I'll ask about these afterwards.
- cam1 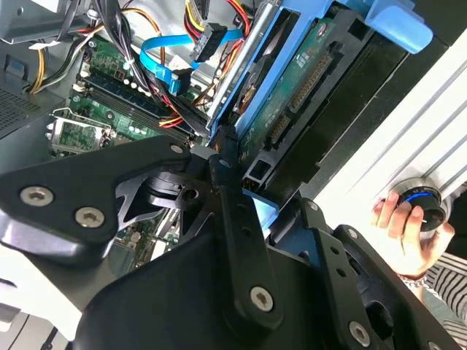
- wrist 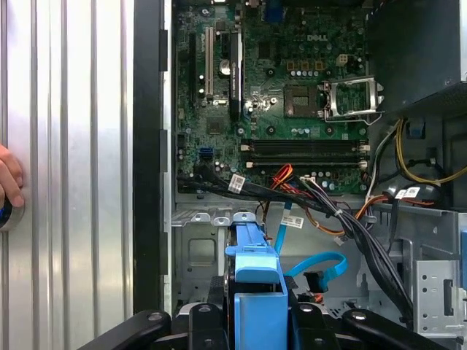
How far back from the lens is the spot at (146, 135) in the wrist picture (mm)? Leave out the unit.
210
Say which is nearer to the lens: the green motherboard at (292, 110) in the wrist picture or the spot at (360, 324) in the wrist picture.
spot at (360, 324) in the wrist picture
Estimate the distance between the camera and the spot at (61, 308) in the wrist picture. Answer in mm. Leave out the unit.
381
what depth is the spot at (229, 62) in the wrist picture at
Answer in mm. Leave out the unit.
304
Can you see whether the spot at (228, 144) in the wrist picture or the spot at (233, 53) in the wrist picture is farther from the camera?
spot at (228, 144) in the wrist picture
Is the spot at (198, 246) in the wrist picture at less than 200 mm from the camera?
Nope.
